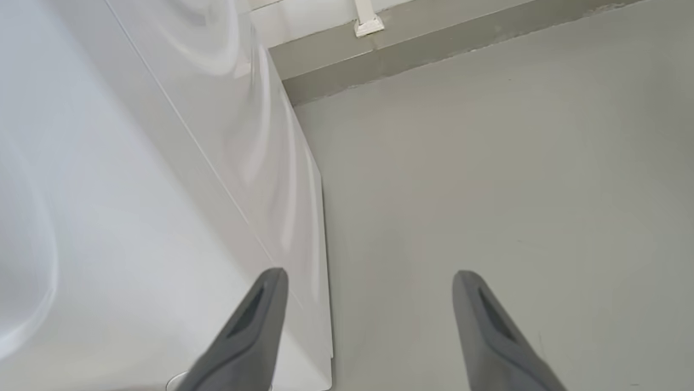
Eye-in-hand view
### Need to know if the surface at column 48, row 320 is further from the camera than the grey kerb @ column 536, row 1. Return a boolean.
false

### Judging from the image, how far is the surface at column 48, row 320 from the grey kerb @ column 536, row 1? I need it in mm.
The vector from the surface at column 48, row 320 to the grey kerb @ column 536, row 1 has a length of 996 mm.

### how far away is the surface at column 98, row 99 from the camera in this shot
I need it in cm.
The surface at column 98, row 99 sits 21.7 cm from the camera.

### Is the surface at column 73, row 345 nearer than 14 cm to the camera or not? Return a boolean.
false

